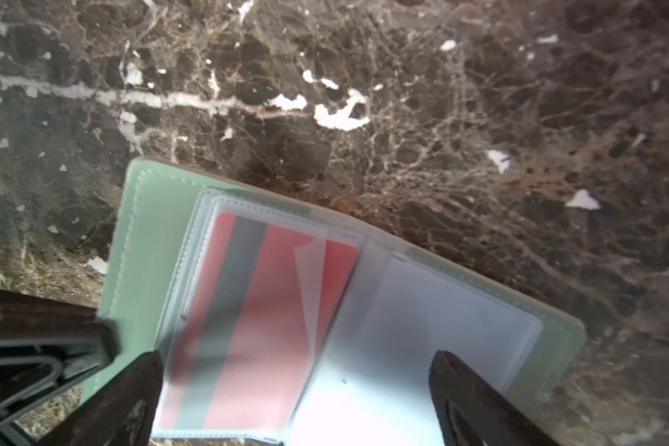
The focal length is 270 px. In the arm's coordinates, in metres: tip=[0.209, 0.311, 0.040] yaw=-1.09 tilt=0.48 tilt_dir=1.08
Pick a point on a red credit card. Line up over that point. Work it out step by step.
Red credit card: at (268, 332)
Going straight down, the gripper lands at: (295, 359)
Error right in the picture ≈ -0.008 m
Error up in the picture ≈ 0.011 m
Picture right, in the arm's axes = (cos(yaw), sin(yaw)) = (cos(-1.09), sin(-1.09)) = (0.462, -0.887)
Picture up, in the arm's axes = (-sin(yaw), cos(yaw)) = (0.887, 0.462)
Move = error right × picture right + error up × picture up = -0.008 × (0.462, -0.887) + 0.011 × (0.887, 0.462) = (0.006, 0.012) m
Goal = tip + move = (0.209, 0.311) + (0.006, 0.012) = (0.215, 0.323) m
Distance to move = √(0.006² + 0.012²) = 0.013 m
Already lined up (within 0.02 m)? 0.013 < 0.02, so yes
